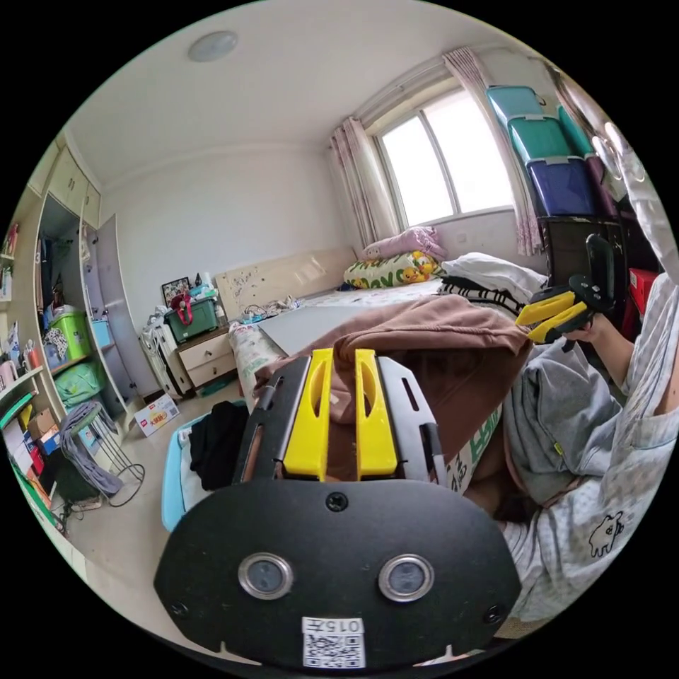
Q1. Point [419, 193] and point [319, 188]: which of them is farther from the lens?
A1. Point [319, 188] is the more distant one.

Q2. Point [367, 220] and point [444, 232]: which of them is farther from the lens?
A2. Point [367, 220] is the more distant one.

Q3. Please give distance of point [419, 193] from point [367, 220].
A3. It's about 2.8 ft.

